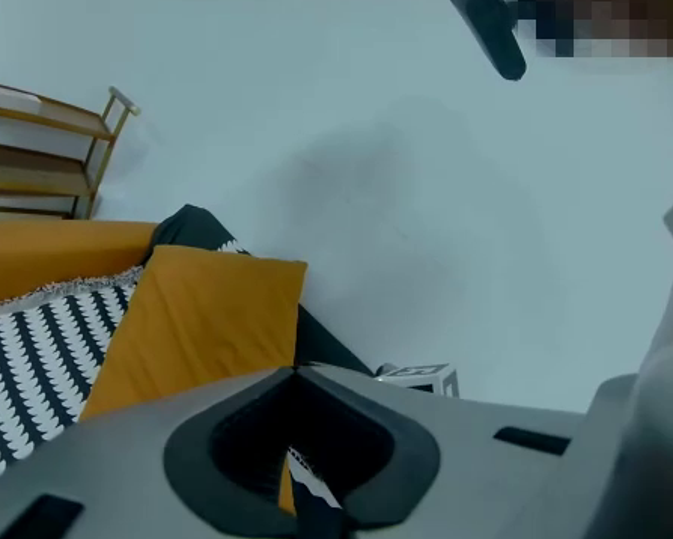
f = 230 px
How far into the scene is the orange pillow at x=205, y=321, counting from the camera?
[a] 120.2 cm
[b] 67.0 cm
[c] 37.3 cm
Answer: c
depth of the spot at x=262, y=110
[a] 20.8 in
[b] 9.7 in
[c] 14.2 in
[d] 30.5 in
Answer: a
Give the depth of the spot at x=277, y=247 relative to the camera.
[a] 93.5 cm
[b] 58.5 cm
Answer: b
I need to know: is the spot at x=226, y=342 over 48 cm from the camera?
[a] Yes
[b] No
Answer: b
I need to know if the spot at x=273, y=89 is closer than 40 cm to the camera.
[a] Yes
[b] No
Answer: b
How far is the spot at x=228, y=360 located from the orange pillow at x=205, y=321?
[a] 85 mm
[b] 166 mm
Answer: a
